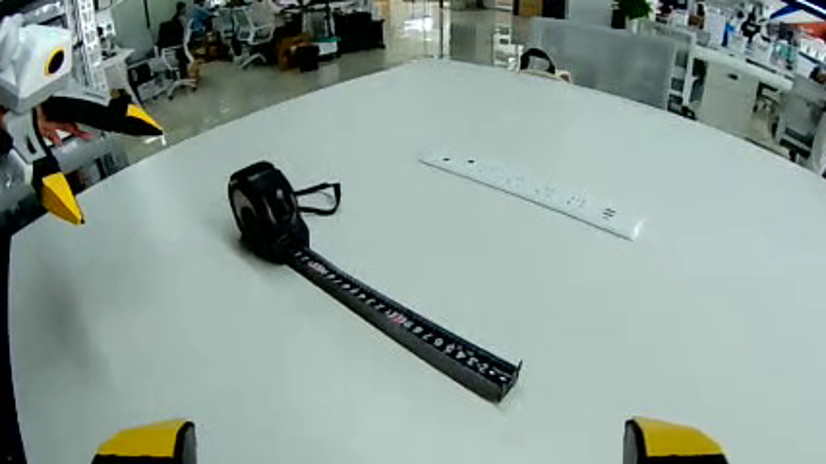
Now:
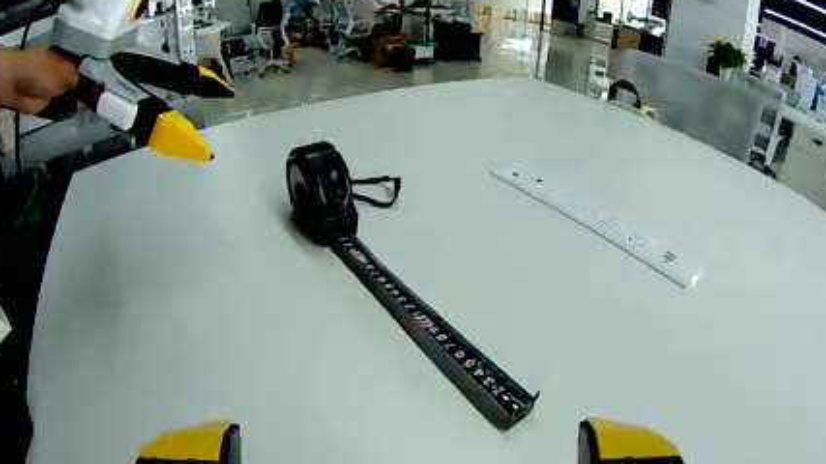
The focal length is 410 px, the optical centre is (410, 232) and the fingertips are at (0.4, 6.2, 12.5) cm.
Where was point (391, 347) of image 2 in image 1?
[366, 346]
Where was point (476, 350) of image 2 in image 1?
[454, 336]
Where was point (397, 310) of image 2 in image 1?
[367, 312]
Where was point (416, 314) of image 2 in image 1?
[388, 312]
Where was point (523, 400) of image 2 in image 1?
[508, 371]
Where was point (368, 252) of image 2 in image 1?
[326, 262]
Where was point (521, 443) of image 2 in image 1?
[514, 413]
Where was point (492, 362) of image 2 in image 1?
[471, 343]
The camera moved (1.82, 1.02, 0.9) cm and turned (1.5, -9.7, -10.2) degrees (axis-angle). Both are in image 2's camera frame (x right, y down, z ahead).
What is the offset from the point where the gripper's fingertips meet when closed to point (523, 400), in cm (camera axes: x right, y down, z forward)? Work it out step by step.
Match in image 1: (508, 371)
Lens distortion: too large to triangulate
Estimated depth ≈ 23.5 cm
Right of the camera ≈ 7.1 cm
Down from the camera ≈ 10.5 cm
From the fingertips = (right, down, depth) - fingertips = (7.1, 10.5, 23.5) - (0.4, 6.2, 12.5) = (6.7, 4.3, 11.0) cm
Is that point where the fingertips would close? no
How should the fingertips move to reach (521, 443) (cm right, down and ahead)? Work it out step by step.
Match in image 1: (514, 413)
Lens distortion: too large to triangulate
Estimated depth ≈ 22.3 cm
Right of the camera ≈ 6.8 cm
Down from the camera ≈ 13.1 cm
From the fingertips = (right, down, depth) - fingertips = (6.8, 13.1, 22.3) - (0.4, 6.2, 12.5) = (6.4, 6.9, 9.8) cm
Is that point where the fingertips would close? no
